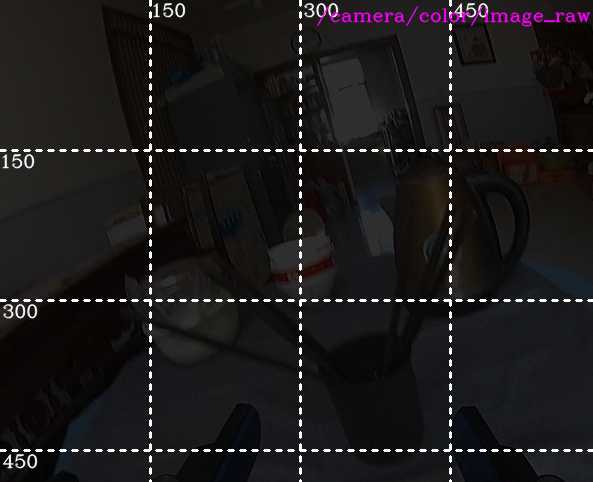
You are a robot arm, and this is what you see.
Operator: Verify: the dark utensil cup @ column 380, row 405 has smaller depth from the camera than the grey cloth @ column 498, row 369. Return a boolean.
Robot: True
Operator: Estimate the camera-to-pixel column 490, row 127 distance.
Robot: 412.0 cm
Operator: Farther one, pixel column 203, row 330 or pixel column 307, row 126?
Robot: Pixel column 307, row 126
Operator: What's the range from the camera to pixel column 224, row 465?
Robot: 8.3 cm
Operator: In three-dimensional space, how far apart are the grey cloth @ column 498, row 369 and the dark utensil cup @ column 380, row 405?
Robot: 18.3 cm
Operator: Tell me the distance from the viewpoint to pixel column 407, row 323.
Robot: 26.8 cm
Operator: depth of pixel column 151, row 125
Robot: 285.3 cm
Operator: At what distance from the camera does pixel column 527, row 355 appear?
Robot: 36.5 cm
